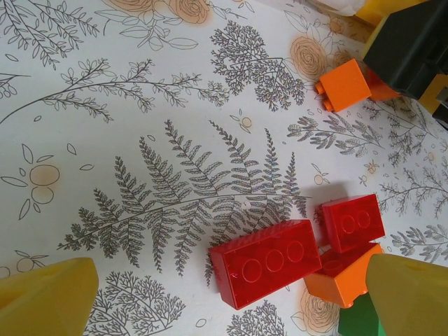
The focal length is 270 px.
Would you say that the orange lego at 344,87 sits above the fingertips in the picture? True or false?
True
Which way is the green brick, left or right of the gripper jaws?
right
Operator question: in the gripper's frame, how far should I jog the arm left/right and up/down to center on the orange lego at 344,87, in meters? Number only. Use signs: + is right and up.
+0.090, +0.037
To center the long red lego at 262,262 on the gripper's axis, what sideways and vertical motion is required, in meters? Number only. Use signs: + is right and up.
+0.019, -0.045
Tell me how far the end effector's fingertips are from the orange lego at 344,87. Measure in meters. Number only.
0.178
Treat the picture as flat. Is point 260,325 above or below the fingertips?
Below
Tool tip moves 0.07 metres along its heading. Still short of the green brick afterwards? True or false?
False
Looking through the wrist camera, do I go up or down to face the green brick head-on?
down
